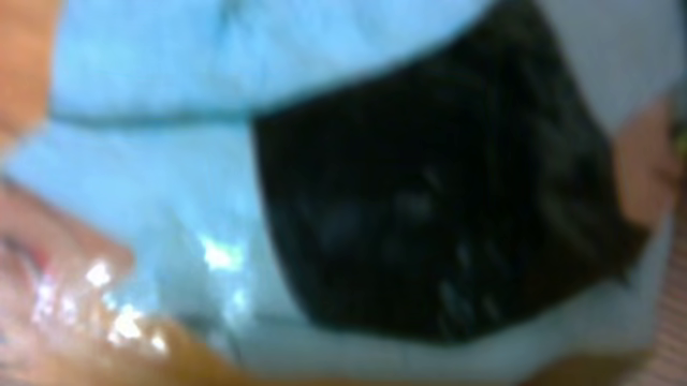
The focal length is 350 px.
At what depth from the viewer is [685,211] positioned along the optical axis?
8.2 centimetres
